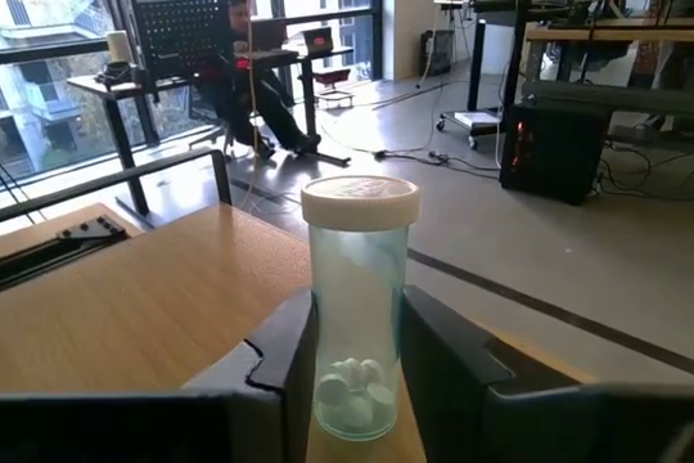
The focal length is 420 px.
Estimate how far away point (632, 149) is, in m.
2.69
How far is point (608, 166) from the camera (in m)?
2.60
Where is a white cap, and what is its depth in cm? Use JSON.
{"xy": [351, 203], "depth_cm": 8.1}
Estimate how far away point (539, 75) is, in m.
2.77
